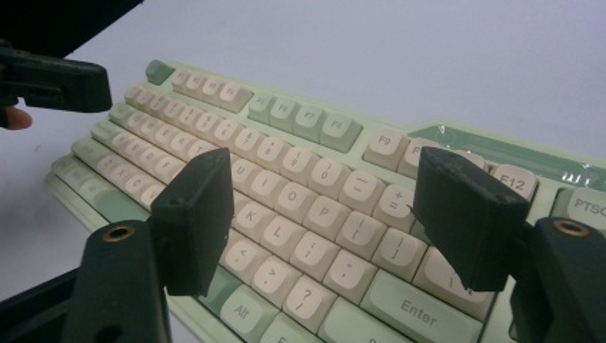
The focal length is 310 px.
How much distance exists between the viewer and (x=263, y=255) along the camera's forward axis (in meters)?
0.146

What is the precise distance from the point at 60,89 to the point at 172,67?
4.33 inches

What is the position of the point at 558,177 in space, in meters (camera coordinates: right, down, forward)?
(0.106, 0.003, 0.128)

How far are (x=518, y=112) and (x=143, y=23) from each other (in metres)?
0.442

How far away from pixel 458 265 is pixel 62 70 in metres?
0.200

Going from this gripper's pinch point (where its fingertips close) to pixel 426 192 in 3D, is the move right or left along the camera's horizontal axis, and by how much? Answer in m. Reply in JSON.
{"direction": "right", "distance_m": 0.028}

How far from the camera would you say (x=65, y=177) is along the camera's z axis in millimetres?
220

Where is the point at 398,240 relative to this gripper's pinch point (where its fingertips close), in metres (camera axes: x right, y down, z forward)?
(0.031, 0.023, 0.018)

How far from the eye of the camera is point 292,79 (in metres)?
0.265

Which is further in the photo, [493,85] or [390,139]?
[493,85]

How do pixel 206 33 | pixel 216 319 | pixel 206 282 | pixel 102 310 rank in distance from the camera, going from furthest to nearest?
1. pixel 206 33
2. pixel 216 319
3. pixel 206 282
4. pixel 102 310

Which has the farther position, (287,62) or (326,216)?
(287,62)

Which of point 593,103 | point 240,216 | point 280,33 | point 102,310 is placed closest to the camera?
point 102,310

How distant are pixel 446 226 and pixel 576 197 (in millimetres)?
72

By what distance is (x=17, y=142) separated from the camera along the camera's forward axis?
0.315m

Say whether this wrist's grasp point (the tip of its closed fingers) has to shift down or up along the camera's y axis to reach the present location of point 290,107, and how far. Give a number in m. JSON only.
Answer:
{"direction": "up", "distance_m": 0.044}

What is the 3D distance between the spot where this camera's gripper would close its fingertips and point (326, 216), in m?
0.037

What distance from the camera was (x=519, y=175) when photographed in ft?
0.411

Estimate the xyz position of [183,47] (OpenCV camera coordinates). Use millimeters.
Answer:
(-133, -138, 347)

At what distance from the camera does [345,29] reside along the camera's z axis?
0.946 ft

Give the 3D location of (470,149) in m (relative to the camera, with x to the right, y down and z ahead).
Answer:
(0.080, -0.010, 0.148)

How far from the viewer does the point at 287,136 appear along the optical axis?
185 mm

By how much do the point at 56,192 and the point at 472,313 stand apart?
0.265m

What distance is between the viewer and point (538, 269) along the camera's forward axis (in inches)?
2.38

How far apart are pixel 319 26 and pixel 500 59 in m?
0.162

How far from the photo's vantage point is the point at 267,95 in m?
0.196
